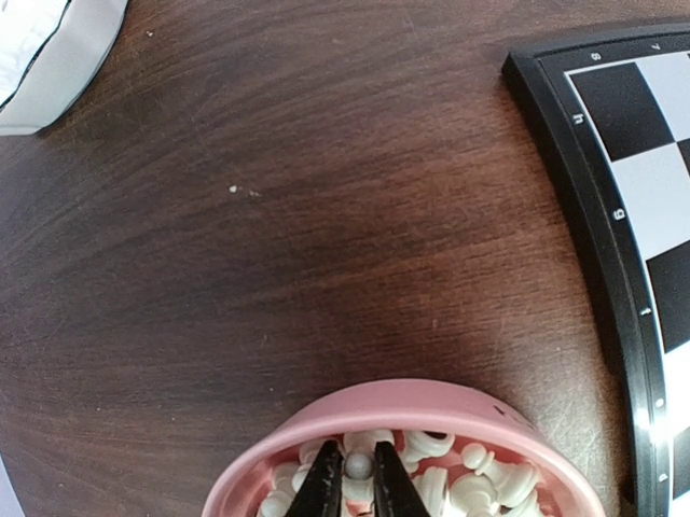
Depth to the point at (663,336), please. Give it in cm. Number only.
8.5

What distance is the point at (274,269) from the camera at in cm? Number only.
12.5

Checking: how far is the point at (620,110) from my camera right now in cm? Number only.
8.8

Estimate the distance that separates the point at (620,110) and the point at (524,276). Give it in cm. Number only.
6.6

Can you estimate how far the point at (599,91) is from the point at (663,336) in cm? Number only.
8.1

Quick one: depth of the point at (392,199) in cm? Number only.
11.8

